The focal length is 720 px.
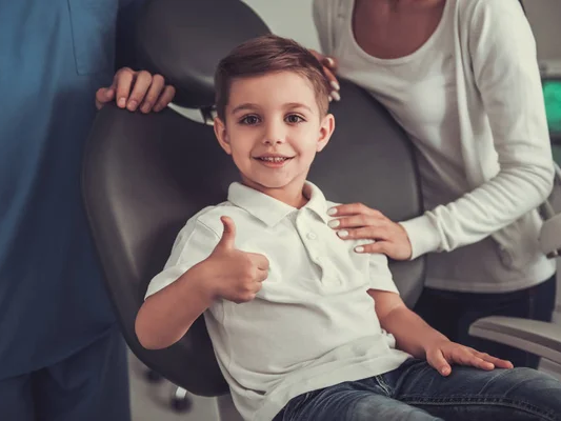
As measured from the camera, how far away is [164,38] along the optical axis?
115 centimetres

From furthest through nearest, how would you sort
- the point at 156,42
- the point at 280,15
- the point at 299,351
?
the point at 280,15, the point at 156,42, the point at 299,351

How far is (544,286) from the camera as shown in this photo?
1316mm

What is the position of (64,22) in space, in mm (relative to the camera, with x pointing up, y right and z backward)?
(297, -341, -1131)

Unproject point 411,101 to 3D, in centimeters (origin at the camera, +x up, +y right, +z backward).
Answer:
(19, 22, -123)

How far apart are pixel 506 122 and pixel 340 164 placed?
11.0 inches

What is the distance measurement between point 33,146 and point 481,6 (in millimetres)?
746

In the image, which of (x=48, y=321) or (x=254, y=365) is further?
(x=48, y=321)

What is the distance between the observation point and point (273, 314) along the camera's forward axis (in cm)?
98

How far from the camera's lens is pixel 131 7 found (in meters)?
1.29

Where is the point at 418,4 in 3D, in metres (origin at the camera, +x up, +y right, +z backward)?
(0.36, 0.24, -1.25)

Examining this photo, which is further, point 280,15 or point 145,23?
point 280,15

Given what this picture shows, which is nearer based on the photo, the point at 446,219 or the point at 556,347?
the point at 556,347

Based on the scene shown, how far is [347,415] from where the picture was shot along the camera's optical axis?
857 millimetres

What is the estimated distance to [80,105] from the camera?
117cm

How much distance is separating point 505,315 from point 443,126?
365 mm

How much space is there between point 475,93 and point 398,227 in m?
0.27

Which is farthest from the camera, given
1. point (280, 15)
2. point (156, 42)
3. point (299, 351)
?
point (280, 15)

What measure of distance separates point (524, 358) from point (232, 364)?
596 millimetres

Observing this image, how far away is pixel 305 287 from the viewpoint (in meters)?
0.99

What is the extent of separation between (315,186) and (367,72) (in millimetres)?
290

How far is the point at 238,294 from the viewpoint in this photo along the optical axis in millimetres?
879

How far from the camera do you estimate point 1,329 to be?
115 cm
